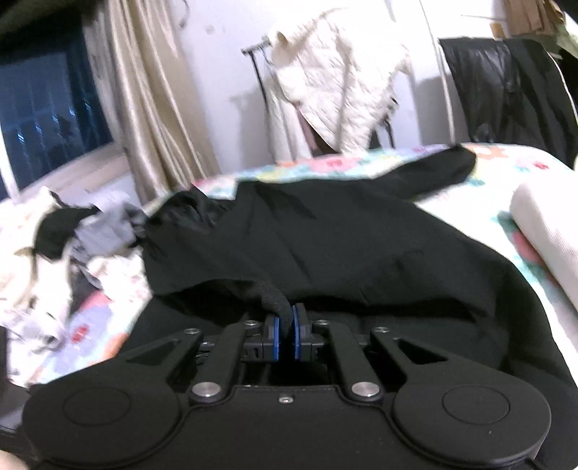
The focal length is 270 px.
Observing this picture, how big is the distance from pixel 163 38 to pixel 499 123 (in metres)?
1.757

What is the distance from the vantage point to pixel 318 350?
0.314 feet

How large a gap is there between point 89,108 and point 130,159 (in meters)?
0.520

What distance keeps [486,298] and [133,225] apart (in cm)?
59.2

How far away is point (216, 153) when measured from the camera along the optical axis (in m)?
1.689

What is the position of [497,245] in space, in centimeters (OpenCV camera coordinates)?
(26.8, -0.8, 26.6)

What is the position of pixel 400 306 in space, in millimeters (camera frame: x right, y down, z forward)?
(98, 46, 214)

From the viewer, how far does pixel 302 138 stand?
104.6 cm

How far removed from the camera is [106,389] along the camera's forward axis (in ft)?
0.160

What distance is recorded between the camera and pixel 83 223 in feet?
1.457

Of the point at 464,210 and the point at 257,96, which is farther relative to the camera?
the point at 257,96

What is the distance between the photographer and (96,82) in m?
0.963

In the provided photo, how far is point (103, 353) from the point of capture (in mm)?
304

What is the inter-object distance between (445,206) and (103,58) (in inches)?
63.27

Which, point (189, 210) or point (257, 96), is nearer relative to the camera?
point (189, 210)

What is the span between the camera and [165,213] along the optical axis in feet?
1.619

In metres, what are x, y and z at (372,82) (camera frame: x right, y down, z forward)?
(0.292, -0.564, 0.743)

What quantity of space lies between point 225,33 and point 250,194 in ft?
4.617

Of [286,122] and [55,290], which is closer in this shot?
[55,290]

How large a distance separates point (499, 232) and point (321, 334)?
33.6cm

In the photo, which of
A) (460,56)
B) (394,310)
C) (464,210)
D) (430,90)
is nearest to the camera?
(394,310)

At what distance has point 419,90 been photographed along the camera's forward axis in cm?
102.0

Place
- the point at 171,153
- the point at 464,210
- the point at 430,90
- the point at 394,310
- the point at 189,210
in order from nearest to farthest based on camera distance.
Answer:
1. the point at 394,310
2. the point at 464,210
3. the point at 189,210
4. the point at 430,90
5. the point at 171,153
